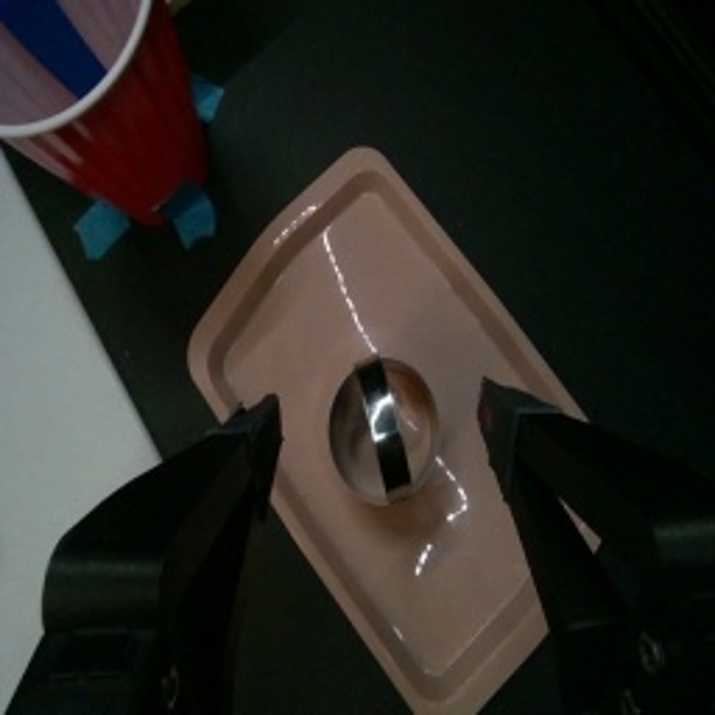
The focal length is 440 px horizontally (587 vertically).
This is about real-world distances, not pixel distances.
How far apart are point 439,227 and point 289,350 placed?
0.315 feet

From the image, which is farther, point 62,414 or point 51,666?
point 62,414

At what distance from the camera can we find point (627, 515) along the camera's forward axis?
0.077 m

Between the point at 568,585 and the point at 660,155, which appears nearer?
the point at 568,585

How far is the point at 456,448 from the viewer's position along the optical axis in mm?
227

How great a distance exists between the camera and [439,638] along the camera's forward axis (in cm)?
21.3

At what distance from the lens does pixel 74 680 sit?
66mm

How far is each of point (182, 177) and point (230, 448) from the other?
0.163 meters

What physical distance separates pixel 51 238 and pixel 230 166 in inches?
4.24

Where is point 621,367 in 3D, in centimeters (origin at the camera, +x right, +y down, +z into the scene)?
(13.9, 0.5, 23.1)

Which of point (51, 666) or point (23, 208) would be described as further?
point (23, 208)

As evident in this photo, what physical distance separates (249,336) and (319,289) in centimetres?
4.3

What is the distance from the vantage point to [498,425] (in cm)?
13.0

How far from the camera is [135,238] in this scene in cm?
24.9

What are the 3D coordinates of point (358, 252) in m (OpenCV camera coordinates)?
(-0.001, -0.043, 0.245)

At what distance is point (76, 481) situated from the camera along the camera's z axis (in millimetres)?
229

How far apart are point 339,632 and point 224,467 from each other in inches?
5.68

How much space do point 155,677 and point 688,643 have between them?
8.3 cm

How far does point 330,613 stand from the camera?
0.215m

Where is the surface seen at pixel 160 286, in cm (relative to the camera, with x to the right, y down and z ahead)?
(-11.1, -2.9, 24.4)

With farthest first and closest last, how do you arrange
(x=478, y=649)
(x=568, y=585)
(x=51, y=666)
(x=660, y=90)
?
(x=660, y=90)
(x=478, y=649)
(x=568, y=585)
(x=51, y=666)

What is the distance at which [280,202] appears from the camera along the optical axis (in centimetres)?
25.0

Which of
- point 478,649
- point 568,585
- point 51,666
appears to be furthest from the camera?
point 478,649
